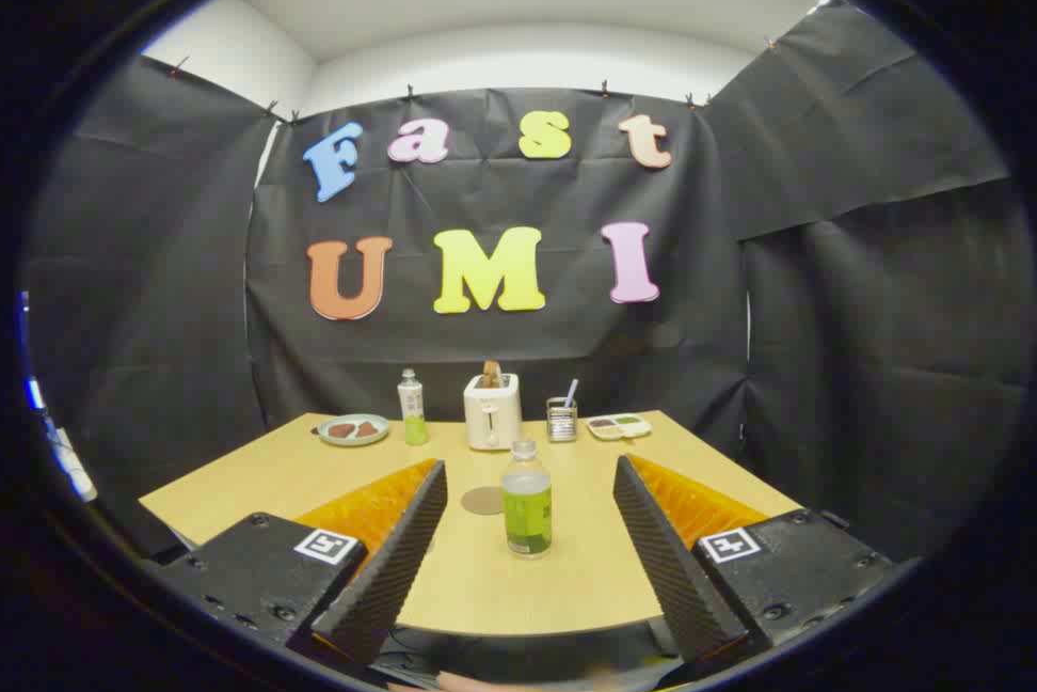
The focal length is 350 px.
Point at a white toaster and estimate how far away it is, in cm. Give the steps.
Position in the image: (492, 411)
Opposite edges: (466, 414), (520, 410)
Apparent size = √((520 − 466)² + (414 − 410)²) = 54 px
Real size ≈ 12.2 cm
Distance from the camera = focal length × real size / apparent size = 350 × 12.2 / 54 = 79.1 cm
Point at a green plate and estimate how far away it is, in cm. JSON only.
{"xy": [353, 429], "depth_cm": 79.3}
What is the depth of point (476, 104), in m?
1.059
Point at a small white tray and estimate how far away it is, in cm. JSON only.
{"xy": [619, 426], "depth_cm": 82.4}
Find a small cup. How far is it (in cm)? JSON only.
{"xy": [562, 421], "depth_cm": 79.7}
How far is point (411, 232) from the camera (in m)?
1.039
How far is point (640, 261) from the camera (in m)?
1.063
